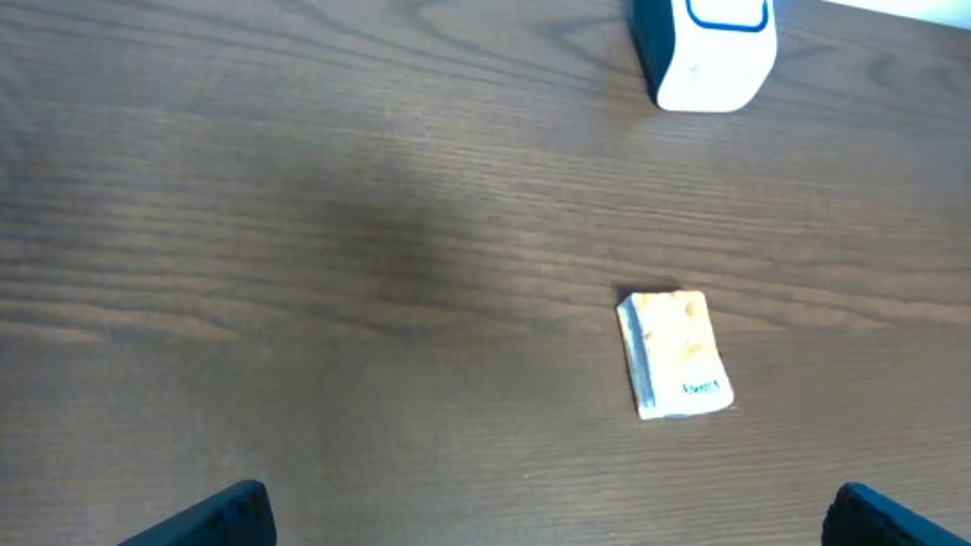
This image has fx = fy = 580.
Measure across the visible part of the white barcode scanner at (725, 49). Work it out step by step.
Real size ≈ 10.5 cm
Edges: (638, 49), (775, 49)
Size in pixels = 775 - 638 = 137 px
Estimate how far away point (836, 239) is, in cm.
45.8
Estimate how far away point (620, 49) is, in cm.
46.8
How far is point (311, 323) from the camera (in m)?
0.317
